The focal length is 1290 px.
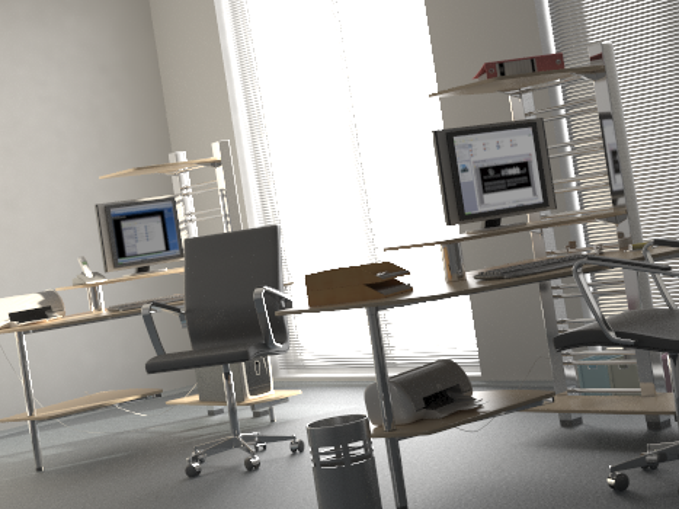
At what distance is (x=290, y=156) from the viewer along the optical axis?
8500 mm

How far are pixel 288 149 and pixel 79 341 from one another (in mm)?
1923

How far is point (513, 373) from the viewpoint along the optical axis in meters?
6.92

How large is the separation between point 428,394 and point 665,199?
2.07m

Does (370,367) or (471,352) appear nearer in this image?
(471,352)

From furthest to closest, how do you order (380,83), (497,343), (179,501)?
(380,83)
(497,343)
(179,501)

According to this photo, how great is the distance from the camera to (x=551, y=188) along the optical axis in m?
5.18

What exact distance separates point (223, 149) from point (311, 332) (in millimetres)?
1767

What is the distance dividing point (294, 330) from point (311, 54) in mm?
1815

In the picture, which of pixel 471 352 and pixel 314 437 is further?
pixel 471 352

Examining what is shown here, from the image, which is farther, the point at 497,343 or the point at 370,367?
the point at 370,367

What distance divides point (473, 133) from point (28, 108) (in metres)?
4.46

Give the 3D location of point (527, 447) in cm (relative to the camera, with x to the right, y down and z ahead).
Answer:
(76, 78, 522)

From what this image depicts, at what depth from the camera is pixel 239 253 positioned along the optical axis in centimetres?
617

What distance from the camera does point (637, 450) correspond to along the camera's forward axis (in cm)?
482

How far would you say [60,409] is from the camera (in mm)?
6736

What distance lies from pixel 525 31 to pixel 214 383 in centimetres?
256

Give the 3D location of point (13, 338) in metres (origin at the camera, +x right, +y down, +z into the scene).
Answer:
(-2.09, 0.53, 8.44)

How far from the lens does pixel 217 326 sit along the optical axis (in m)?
6.14

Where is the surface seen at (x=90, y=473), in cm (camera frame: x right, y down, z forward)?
(-119, 105, 632)

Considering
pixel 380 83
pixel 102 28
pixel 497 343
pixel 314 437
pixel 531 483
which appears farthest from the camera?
pixel 102 28

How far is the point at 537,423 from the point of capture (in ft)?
18.7

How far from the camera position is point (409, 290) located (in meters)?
4.60
